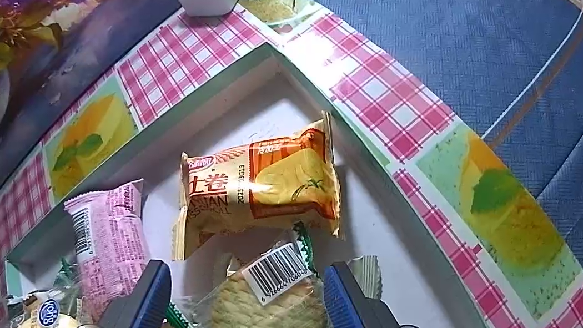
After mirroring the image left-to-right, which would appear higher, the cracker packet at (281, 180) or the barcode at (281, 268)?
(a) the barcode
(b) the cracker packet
b
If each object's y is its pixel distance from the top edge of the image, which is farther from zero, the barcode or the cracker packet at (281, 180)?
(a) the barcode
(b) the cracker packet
a
